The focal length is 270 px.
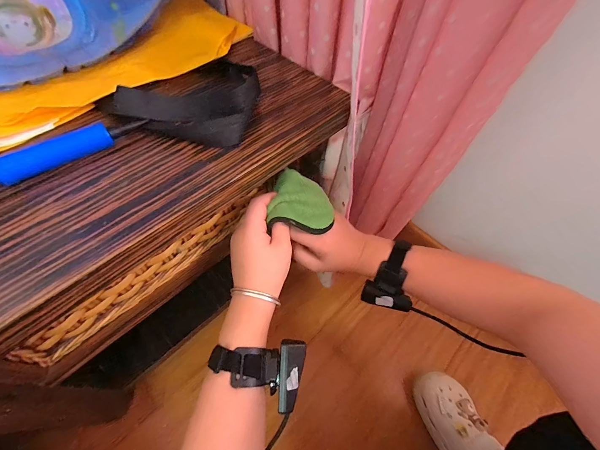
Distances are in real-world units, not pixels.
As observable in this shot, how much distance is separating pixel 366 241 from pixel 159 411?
22.31 inches

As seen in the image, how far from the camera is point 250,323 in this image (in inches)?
11.62

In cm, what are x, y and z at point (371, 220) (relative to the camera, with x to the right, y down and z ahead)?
(14.3, -0.8, 54.9)

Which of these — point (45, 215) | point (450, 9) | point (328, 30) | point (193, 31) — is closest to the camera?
point (45, 215)

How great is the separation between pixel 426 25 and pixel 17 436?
0.777 m

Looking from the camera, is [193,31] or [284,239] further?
[193,31]

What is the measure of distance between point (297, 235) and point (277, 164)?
9.5 cm

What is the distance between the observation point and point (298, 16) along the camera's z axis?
13.98 inches

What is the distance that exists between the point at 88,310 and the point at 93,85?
0.838 ft

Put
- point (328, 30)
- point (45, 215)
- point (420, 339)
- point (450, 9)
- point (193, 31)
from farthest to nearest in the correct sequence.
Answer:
point (420, 339) > point (193, 31) > point (328, 30) > point (450, 9) > point (45, 215)

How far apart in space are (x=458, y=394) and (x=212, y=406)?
50.7 centimetres

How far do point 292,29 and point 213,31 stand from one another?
0.118 m

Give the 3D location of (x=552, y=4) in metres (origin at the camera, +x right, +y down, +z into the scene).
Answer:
(0.243, -0.213, 0.264)

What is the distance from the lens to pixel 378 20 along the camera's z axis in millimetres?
305

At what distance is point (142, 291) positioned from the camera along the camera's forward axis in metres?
0.325

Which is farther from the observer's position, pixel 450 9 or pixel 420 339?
pixel 420 339

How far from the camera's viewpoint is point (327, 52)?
1.189 feet

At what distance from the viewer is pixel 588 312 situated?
0.247 meters

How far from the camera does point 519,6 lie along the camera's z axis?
26.2 centimetres

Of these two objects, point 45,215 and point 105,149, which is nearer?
point 45,215

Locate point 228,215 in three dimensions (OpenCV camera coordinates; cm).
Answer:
(-9.5, -1.3, 36.4)

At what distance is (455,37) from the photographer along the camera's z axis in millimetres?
285

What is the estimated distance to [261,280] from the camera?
12.10 inches
